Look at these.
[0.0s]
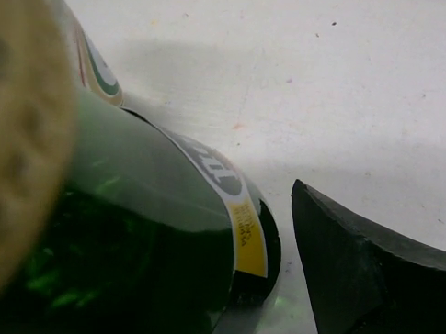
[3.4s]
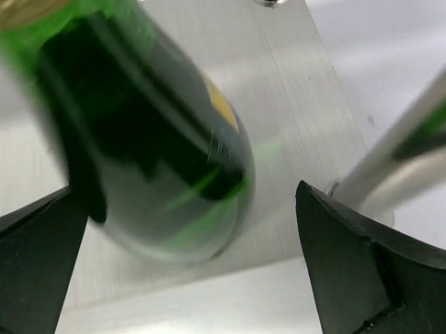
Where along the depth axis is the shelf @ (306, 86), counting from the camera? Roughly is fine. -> 223 mm
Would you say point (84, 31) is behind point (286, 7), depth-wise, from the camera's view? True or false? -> false
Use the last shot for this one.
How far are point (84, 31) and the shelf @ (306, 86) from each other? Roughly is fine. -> 171 mm
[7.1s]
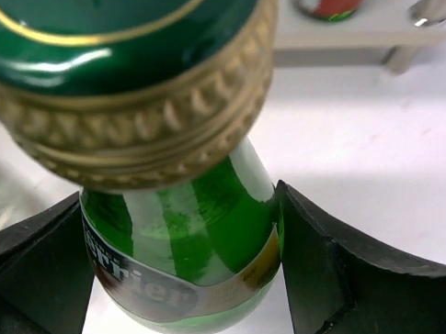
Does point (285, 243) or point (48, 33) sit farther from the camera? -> point (285, 243)
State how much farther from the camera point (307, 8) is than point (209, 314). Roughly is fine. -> 176 mm
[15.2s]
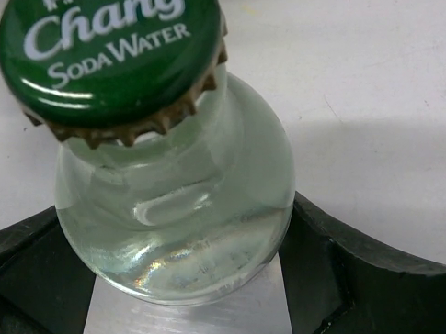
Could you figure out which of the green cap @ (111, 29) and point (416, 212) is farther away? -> point (416, 212)
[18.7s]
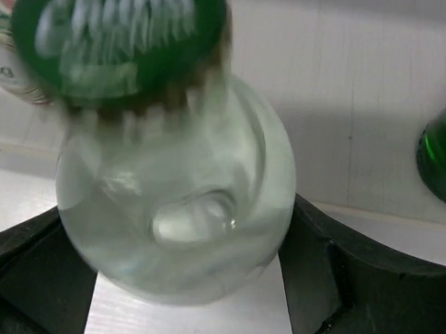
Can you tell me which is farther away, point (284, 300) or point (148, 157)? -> point (284, 300)
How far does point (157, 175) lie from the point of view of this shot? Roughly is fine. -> 92 mm
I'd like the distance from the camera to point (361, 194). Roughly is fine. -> 198 mm
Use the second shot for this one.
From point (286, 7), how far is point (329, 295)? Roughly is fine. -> 194 mm
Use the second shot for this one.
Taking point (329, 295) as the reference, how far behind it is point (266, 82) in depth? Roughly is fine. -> 112 mm
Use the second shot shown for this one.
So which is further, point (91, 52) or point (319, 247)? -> point (319, 247)
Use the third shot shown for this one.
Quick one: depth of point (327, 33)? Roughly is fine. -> 302 mm
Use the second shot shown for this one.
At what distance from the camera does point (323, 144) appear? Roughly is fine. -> 211 mm
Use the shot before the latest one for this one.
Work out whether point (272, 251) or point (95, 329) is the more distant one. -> point (95, 329)
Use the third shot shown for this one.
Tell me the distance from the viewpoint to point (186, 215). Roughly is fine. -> 98 mm
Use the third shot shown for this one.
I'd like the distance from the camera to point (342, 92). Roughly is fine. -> 351 mm
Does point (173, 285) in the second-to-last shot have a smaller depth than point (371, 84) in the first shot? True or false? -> true
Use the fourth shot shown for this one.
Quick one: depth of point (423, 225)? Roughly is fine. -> 180 mm
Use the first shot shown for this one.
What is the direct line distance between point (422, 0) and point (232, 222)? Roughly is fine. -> 225 mm
